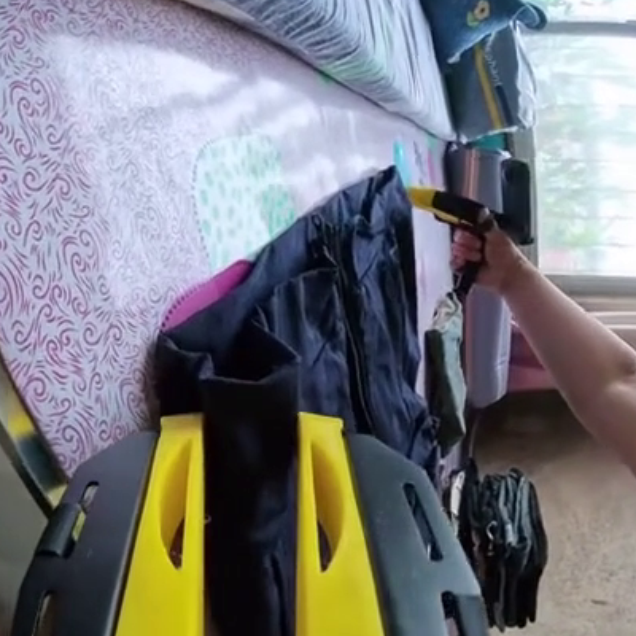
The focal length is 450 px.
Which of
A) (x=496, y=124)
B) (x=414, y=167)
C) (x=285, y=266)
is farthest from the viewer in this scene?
(x=496, y=124)

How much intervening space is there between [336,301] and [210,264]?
133 millimetres

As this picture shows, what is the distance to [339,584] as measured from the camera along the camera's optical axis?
7.0 centimetres

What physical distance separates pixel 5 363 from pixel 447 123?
118.5 centimetres

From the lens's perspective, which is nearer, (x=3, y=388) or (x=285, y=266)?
(x=3, y=388)

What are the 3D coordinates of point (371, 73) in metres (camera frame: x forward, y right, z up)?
(0.418, 0.055, 0.242)

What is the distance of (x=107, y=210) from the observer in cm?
16.3

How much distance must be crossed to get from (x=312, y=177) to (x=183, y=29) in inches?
7.05

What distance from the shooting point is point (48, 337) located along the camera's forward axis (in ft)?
0.44

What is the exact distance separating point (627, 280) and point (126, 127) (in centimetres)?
243.6

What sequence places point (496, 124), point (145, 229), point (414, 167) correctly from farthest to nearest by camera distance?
point (496, 124) > point (414, 167) > point (145, 229)

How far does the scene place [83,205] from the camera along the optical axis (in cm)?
15.2

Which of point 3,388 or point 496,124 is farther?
point 496,124

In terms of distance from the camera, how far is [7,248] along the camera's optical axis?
0.12m

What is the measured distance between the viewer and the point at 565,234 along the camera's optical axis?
2.28 meters

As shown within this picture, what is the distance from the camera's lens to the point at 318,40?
0.30 m

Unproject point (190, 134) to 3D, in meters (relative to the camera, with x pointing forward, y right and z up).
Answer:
(0.217, -0.062, 0.096)

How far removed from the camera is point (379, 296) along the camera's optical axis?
0.52m

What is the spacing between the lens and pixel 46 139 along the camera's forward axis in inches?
5.38

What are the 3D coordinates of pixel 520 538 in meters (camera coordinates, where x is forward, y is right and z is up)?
(0.938, 0.509, -0.505)

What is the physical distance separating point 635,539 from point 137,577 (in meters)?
1.94

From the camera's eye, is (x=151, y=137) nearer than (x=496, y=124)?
Yes

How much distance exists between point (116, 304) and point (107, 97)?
87 millimetres
